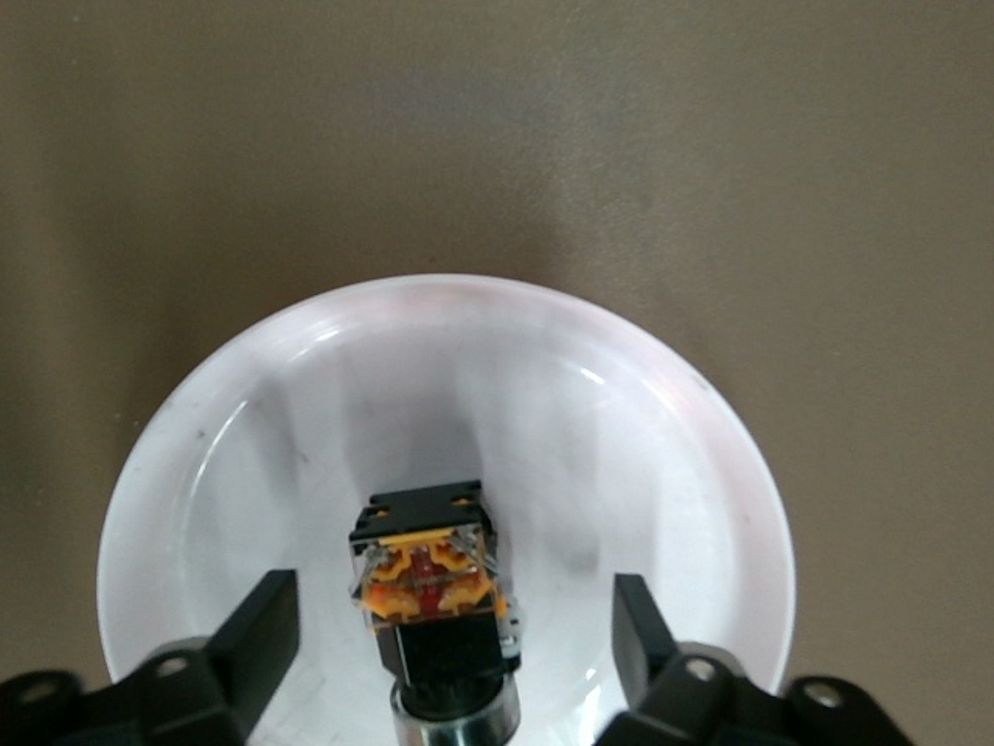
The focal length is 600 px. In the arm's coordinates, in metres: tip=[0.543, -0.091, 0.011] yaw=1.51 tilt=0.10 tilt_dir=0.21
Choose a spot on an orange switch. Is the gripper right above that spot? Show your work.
Orange switch: pixel (437, 602)
Going straight down, the gripper lands at: (461, 594)
Offset right in the image ≈ -0.006 m
Offset up in the image ≈ 0.009 m
Image right, in the arm's axes = (cos(yaw), sin(yaw)) = (cos(1.51), sin(1.51)) = (0.061, 0.998)
Image up, in the arm's axes = (-sin(yaw), cos(yaw)) = (-0.998, 0.061)
Move = offset right × image right + offset up × image up = -0.006 × (0.061, 0.998) + 0.009 × (-0.998, 0.061) = (-0.009, -0.005) m
Target = tip + move = (0.543, -0.091) + (-0.009, -0.005) = (0.534, -0.096) m
Distance to move = √((-0.009)² + (-0.005)²) = 0.010 m
Lined up (within 0.02 m)? 0.010 < 0.02, so yes
